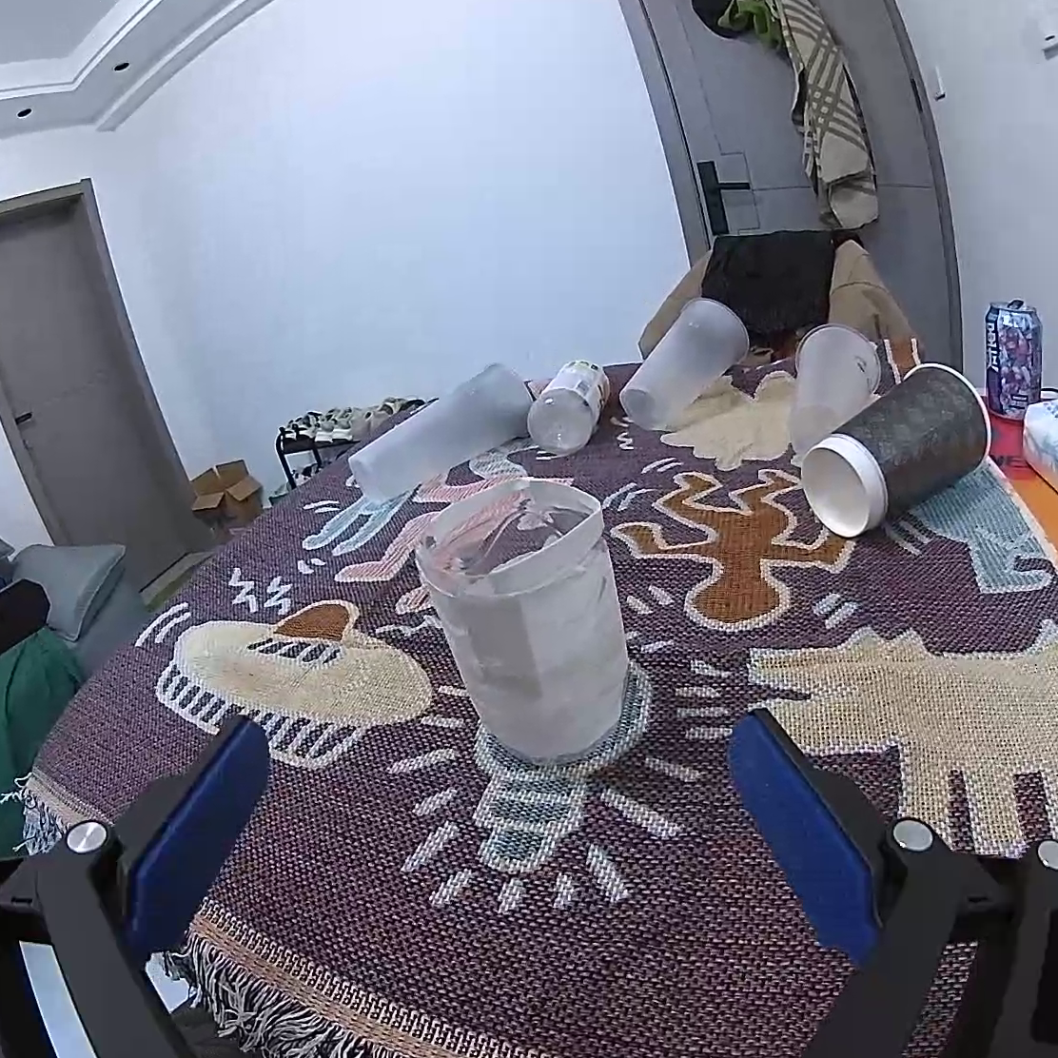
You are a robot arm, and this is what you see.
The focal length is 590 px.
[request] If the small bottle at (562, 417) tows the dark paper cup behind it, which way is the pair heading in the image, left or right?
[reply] left
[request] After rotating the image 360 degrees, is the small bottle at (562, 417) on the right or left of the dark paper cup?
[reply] left
